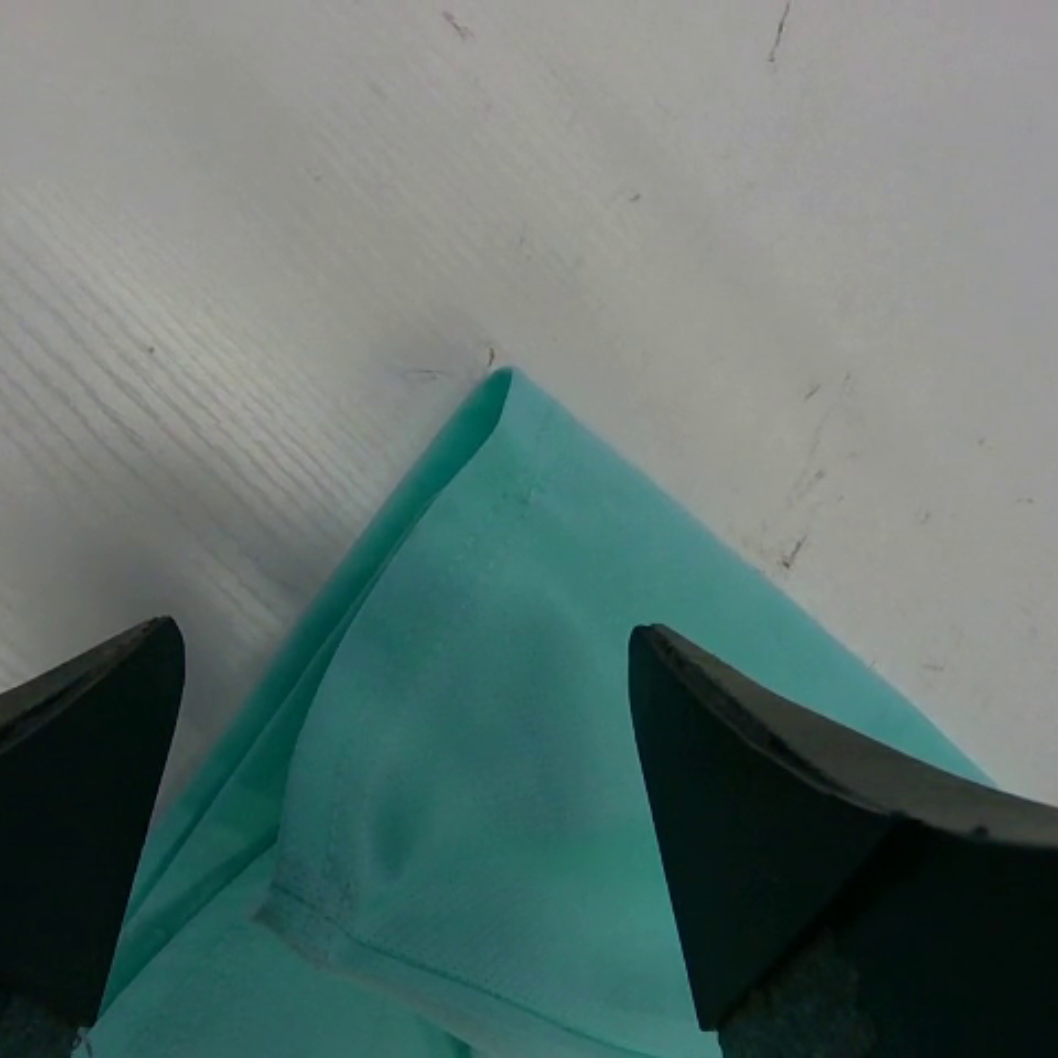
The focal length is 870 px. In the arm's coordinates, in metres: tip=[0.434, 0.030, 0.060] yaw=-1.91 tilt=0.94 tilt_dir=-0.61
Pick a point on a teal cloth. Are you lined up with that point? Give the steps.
Teal cloth: at (408, 865)
Spot straight below the gripper: (353, 618)
Offset right in the picture ≈ 0.013 m
Offset up in the picture ≈ -0.054 m
Picture right, in the arm's axes = (cos(yaw), sin(yaw)) = (cos(-1.91), sin(-1.91)) = (-0.333, -0.943)
Picture up, in the arm's axes = (-sin(yaw), cos(yaw)) = (0.943, -0.333)
Move = offset right · picture right + offset up · picture up = 0.013 · (-0.333, -0.943) + (-0.054) · (0.943, -0.333) = (-0.055, 0.006) m
New position = tip + move = (0.434, 0.030) + (-0.055, 0.006) = (0.379, 0.036) m
Length of the move = √((-0.055)² + 0.006²) = 0.055 m
Lined up (within 0.02 m)? 0.055 ≥ 0.02, so no
